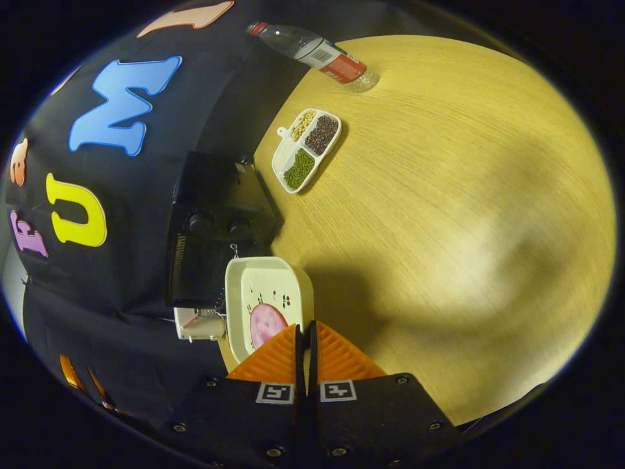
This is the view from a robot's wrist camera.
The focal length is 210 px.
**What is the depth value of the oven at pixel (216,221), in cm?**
Seen from the camera, the oven at pixel (216,221) lies at a depth of 29.8 centimeters.

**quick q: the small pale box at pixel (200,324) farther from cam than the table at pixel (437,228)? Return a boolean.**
true

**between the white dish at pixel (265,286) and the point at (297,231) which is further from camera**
When the white dish at pixel (265,286) and the point at (297,231) are compared by camera distance, the farther is the point at (297,231).

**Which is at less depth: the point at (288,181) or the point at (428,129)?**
When the point at (288,181) and the point at (428,129) are compared by distance to the camera, the closer is the point at (428,129).

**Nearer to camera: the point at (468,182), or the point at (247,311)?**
Of the point at (247,311) and the point at (468,182), the one nearer the lens is the point at (468,182).

